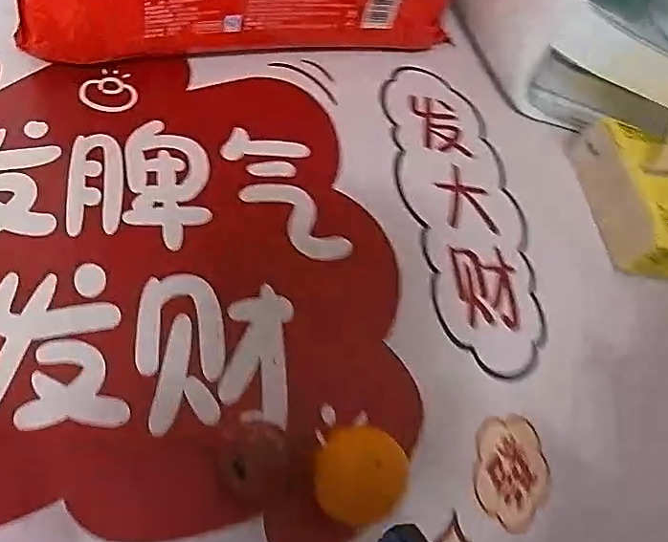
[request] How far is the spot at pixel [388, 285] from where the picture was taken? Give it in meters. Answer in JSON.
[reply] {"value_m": 0.302}
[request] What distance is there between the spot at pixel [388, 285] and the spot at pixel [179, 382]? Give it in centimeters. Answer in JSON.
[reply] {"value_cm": 11.8}
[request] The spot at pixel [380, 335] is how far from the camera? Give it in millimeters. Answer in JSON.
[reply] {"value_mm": 286}
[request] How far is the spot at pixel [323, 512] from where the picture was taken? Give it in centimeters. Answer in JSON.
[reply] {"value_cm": 23.5}
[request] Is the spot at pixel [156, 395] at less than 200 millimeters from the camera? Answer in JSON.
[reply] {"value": false}
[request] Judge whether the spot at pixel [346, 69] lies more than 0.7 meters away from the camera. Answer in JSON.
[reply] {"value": false}
